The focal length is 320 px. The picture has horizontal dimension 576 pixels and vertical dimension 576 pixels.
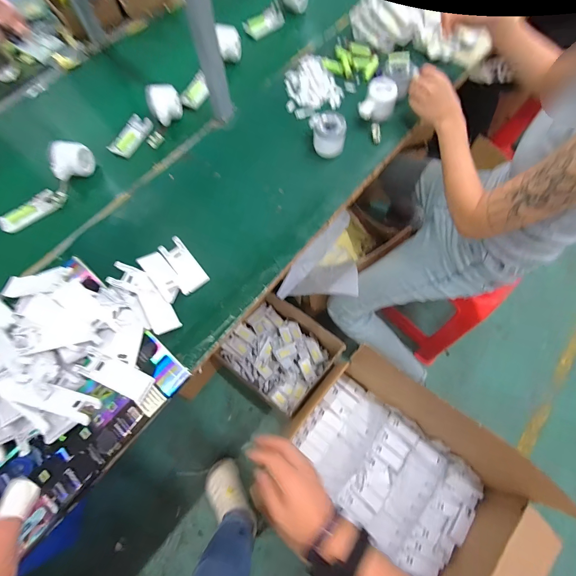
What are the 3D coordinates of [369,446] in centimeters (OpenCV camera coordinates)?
(25.4, 49.6, 98.9)

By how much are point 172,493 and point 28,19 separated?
54.85 inches

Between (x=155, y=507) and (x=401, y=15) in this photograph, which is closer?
(x=401, y=15)

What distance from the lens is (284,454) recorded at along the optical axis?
41.7 centimetres

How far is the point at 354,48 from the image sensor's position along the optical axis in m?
0.736

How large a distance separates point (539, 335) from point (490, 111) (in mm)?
869

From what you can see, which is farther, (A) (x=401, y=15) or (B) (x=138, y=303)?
(A) (x=401, y=15)

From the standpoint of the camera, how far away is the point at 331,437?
1.001 meters

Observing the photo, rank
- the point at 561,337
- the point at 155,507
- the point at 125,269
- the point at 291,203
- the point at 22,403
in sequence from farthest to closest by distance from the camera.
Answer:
the point at 561,337 > the point at 155,507 > the point at 291,203 > the point at 125,269 > the point at 22,403

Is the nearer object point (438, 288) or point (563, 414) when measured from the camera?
point (438, 288)

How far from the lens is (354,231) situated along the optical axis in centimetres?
110.1

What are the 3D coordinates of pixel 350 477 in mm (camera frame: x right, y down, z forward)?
(189, 576, 958)

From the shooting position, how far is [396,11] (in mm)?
726

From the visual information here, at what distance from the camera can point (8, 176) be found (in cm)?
84.2

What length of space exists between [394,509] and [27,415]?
95.2 centimetres

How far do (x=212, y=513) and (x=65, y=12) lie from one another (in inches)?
56.44

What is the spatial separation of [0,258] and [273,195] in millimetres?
974

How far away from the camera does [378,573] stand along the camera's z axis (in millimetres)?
340

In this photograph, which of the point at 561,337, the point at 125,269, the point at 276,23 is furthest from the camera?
the point at 561,337

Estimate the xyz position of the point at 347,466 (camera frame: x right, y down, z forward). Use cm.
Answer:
(18.2, 54.8, 97.2)

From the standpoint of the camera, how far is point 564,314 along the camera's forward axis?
1.196m

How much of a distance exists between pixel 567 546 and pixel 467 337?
0.666 meters

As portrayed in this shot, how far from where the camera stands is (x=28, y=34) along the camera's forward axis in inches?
30.80
